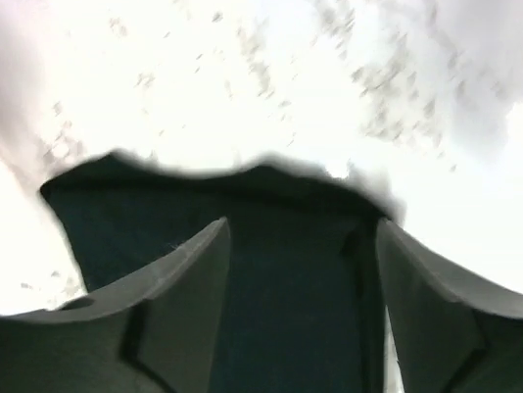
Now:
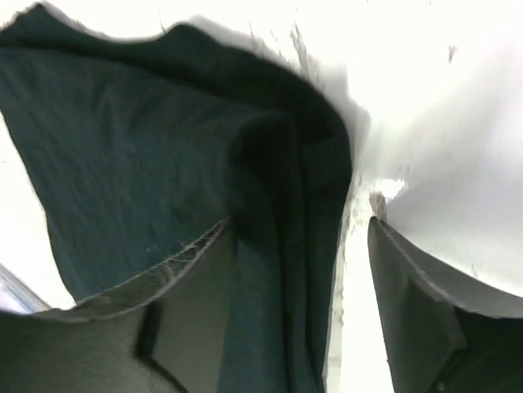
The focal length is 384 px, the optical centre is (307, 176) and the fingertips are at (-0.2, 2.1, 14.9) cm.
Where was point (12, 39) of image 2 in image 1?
[84, 180]
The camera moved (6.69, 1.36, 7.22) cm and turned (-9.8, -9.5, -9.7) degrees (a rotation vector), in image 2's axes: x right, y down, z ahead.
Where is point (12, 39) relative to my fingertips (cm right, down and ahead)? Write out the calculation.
Same point in image 1: (84, 180)
Lens distortion: small
Without the rotation = (84, 180) rotated by (9.8, 9.5, 9.7) degrees = (166, 86)
Disparity in x = 166 - 12 = 154 px
Pixels from centre = 166 - 307 = -141 px
Depth = (focal length · move right - pixels from centre · move ahead) / disparity = (384 · 6.69 - (-141) · 7.22) / 154 = (2568.96 - (-1018.02)) / 154 = 3586.98 / 154 = 23.3 cm
Right of the camera ≈ -18.2 cm
Down from the camera ≈ -8.4 cm
From the fingertips = (right, down, depth) - fingertips = (-18.2, -8.4, 23.3) - (-0.2, 2.1, 14.9) = (-18.0, -10.5, 8.4) cm
Between the fingers? no
